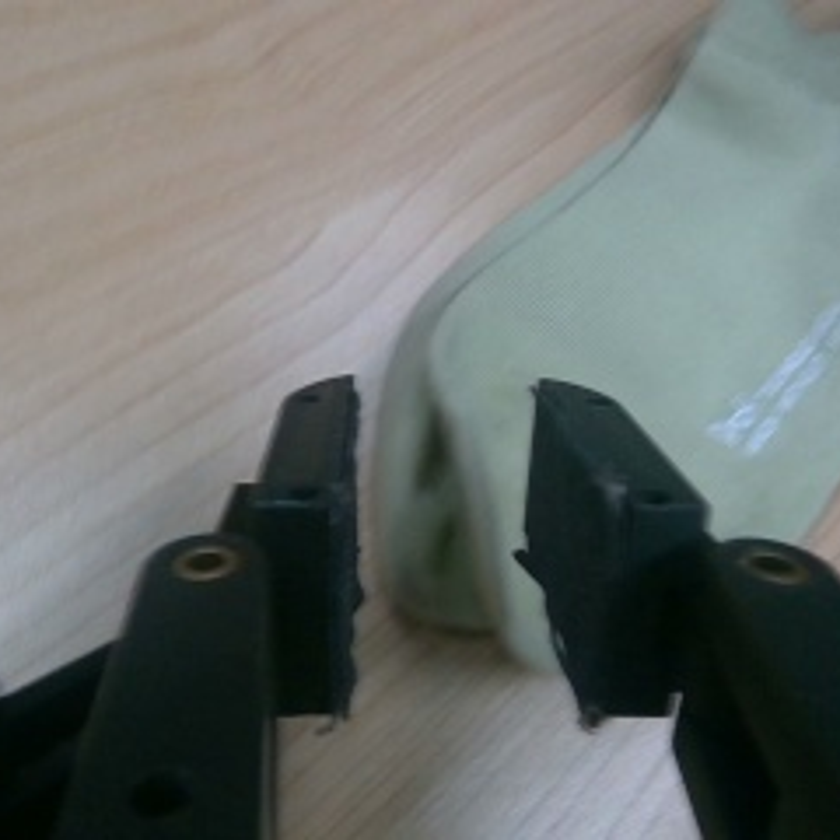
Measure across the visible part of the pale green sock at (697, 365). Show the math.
Real size ≈ 8.8 cm
Endpoints: (541, 202), (827, 500)
Size in pixels = √((827 - 541)² + (500 - 202)²) = 413 px
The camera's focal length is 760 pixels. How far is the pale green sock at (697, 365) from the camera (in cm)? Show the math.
Distance = focal length × real size / size in pixels = 760 × 8.8 / 413 = 16.2 cm
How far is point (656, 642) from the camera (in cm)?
7.8
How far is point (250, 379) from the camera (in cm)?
14.9
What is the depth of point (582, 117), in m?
0.191
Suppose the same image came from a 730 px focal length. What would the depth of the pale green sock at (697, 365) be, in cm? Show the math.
Distance = focal length × real size / size in pixels = 730 × 8.8 / 413 = 15.6 cm
